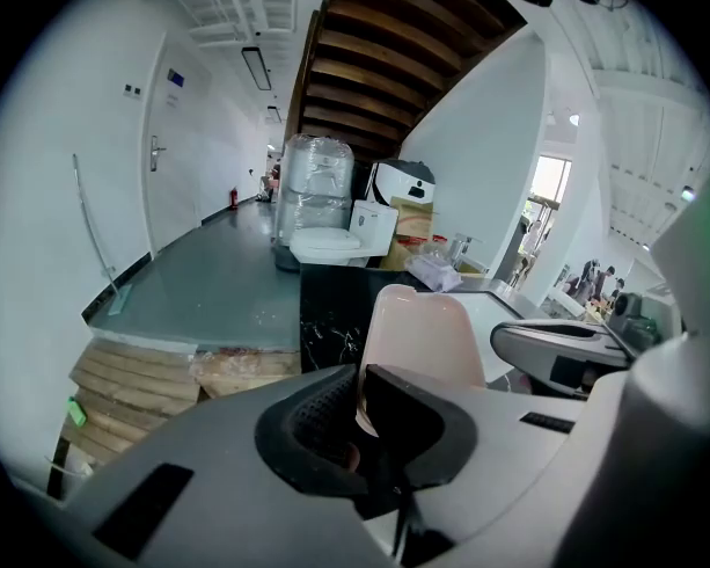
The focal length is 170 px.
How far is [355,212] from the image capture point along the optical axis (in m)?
1.270

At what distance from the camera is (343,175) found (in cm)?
122.2

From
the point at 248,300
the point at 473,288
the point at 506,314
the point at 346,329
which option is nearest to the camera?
the point at 346,329

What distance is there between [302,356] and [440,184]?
5.723 feet

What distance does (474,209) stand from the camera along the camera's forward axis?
111.3cm

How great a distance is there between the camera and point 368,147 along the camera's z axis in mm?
1967

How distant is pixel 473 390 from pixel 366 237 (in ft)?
3.805

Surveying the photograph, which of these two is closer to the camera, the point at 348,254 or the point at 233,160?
the point at 348,254

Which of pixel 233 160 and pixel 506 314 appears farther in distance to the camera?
pixel 233 160

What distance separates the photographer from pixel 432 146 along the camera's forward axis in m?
1.385

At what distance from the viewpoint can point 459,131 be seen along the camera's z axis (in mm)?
1088

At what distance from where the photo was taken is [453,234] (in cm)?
130.3

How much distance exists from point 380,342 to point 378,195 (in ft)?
4.903

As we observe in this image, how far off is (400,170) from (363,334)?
1409 mm

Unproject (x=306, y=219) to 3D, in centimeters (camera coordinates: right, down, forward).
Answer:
(-37.8, -49.7, 128.4)

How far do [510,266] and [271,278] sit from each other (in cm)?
230.9

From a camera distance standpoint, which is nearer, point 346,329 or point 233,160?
point 346,329

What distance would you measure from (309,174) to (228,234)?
1.543m

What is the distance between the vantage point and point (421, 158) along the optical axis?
5.076 ft

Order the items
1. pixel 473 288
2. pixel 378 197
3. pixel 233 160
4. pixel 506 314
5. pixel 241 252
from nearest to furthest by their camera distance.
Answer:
pixel 506 314 < pixel 473 288 < pixel 378 197 < pixel 241 252 < pixel 233 160

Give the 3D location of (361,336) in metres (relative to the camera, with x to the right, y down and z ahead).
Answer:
(0.012, 0.091, 0.293)

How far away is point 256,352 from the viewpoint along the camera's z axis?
0.789 m

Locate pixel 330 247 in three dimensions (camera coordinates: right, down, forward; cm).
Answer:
(-14.8, -22.2, 104.2)
